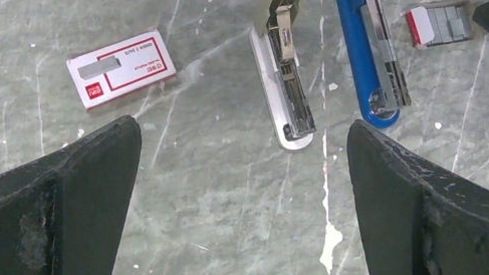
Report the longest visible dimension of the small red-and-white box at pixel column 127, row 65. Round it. 7 centimeters
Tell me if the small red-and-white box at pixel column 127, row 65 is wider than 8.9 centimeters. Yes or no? No
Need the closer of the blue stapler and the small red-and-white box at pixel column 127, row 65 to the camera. The small red-and-white box
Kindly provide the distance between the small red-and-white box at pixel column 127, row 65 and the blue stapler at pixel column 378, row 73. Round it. 21 centimeters
